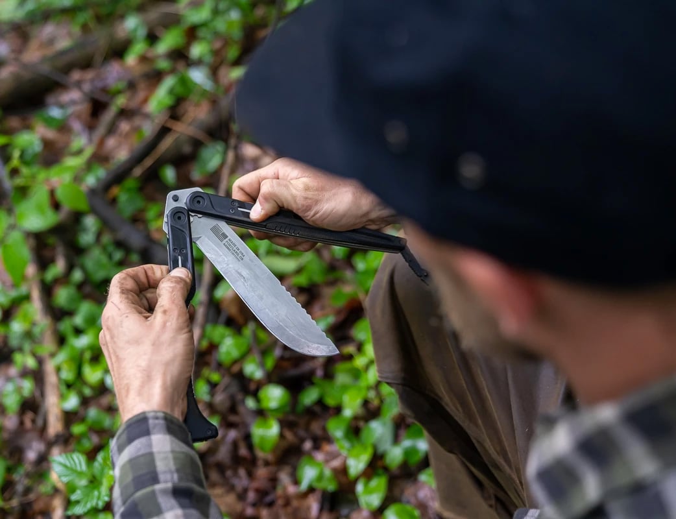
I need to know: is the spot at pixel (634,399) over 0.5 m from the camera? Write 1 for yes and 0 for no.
1
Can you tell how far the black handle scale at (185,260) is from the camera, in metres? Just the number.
1.21
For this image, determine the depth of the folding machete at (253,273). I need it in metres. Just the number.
1.27
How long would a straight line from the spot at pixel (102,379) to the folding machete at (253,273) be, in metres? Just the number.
0.66
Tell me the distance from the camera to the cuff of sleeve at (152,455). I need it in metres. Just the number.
1.02
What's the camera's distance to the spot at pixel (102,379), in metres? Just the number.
1.82
